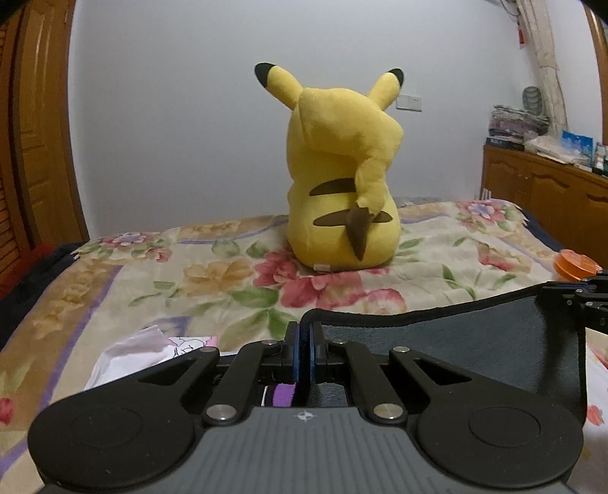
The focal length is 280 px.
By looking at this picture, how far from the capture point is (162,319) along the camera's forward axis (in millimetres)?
425

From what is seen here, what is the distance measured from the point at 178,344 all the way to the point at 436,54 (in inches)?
74.90

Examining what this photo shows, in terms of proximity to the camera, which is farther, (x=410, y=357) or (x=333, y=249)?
(x=333, y=249)

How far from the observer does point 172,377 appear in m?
0.077

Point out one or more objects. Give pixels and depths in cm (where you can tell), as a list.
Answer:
- yellow Pikachu plush (342, 182): 50.7 cm
- towel (456, 342): 20.1 cm
- tissue box (152, 350): 23.5 cm
- floral bedspread (190, 274): 56.5 cm
- wooden cabinet (551, 198)

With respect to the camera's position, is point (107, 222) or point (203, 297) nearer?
point (203, 297)

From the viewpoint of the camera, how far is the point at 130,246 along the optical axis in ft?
2.117

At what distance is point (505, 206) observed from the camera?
0.834 metres

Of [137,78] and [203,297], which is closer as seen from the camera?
[203,297]

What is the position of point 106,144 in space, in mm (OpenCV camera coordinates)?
(-1158, -681, 1212)

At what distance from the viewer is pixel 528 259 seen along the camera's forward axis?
571 mm

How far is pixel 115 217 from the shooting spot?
1415mm

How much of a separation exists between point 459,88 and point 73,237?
251.5 centimetres

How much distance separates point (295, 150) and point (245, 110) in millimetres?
1002

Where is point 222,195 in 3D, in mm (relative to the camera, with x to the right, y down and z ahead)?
(-470, -372, 1476)

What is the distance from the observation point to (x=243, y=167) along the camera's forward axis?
1.425 metres

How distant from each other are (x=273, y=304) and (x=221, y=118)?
1231 millimetres

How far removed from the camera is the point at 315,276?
20.13 inches
